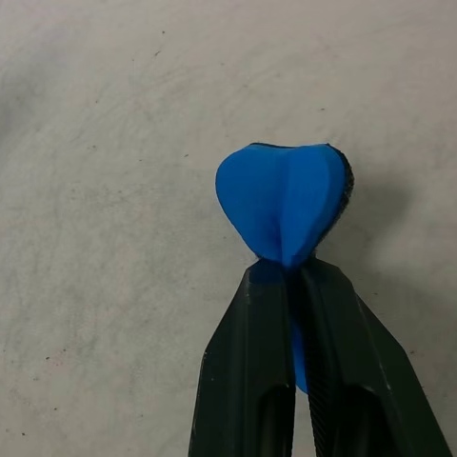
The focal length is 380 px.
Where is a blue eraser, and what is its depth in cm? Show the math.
Position in the image: (284, 199)
Edge pixels: (231, 156), (329, 226)
Size in the image = √((329 − 231)² + (226 − 156)²) = 120 px
Actual size ≈ 3.1 cm
Depth = focal length × actual size / size in the image = 380 × 3.1 / 120 = 9.8 cm
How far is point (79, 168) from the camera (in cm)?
16.0
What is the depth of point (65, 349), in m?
0.13
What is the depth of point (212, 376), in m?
0.06
